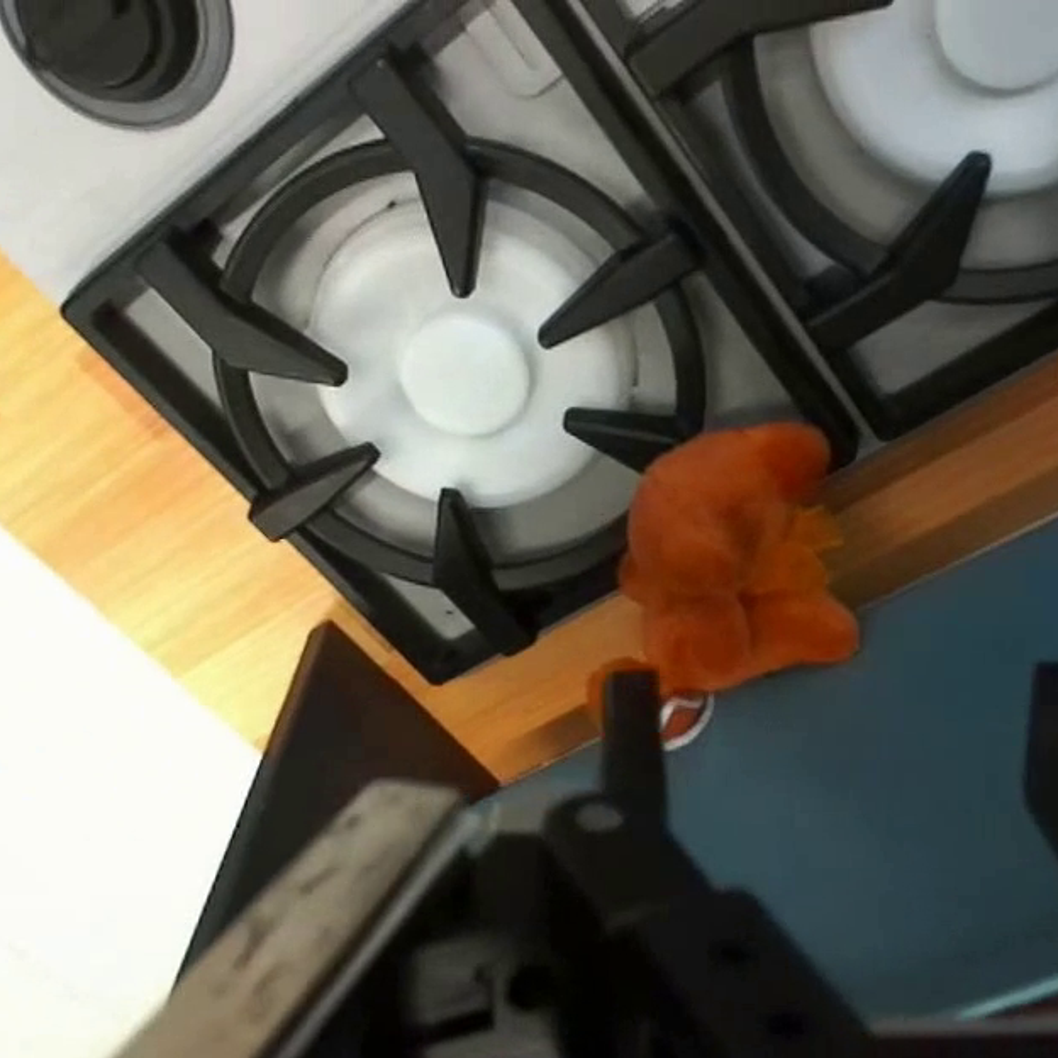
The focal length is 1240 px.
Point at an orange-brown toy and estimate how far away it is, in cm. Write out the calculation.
Location: (731, 531)
Edge pixels: (710, 434), (751, 678)
Span in the image = √((751 − 710)² + (678 − 434)²) = 247 px
Real span ≈ 5.4 cm
Distance = focal length × real span / span in the image = 1240 × 5.4 / 247 = 27.1 cm
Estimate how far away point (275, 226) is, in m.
0.27
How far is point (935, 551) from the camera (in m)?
0.33
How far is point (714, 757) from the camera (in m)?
0.28
